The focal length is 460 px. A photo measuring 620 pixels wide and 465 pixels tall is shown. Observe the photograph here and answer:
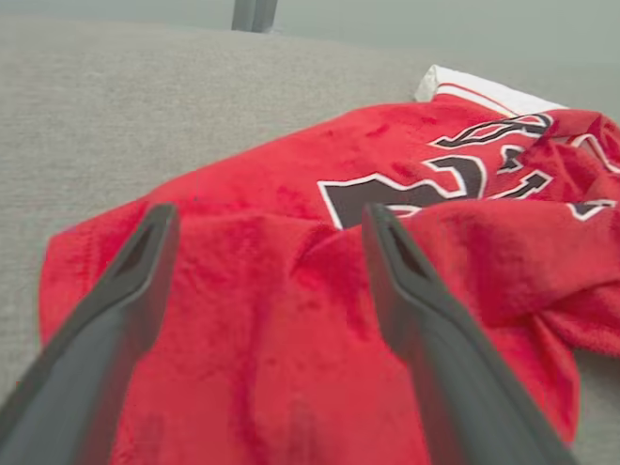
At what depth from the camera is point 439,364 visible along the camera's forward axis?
0.245ft

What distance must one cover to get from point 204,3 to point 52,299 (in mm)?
600

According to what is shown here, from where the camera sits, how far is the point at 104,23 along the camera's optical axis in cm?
34.5

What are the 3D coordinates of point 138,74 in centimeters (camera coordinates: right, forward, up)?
(-11.5, 29.3, 10.7)

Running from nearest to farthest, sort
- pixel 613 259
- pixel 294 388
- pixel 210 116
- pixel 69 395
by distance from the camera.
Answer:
1. pixel 69 395
2. pixel 294 388
3. pixel 613 259
4. pixel 210 116

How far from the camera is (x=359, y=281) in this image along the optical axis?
17.1cm

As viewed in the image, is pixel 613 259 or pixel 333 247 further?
pixel 613 259

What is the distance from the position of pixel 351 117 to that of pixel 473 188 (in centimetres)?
7.4

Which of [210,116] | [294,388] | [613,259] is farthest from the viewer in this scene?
[210,116]

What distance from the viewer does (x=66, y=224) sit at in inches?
7.68

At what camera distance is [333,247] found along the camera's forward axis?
0.569 feet

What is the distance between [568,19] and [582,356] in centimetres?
85.3

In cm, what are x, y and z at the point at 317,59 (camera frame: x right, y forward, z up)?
(0.6, 37.7, 14.4)

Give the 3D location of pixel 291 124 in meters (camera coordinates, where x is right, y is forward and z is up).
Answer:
(-0.011, 0.289, 0.069)

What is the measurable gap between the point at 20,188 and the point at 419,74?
32.7 centimetres

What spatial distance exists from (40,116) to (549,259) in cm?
26.0

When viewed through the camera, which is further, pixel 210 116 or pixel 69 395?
pixel 210 116

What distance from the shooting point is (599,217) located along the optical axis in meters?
0.206

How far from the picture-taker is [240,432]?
149 millimetres

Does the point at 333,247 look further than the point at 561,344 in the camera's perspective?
No

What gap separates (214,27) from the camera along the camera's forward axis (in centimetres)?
67.2

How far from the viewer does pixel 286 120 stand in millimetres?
291
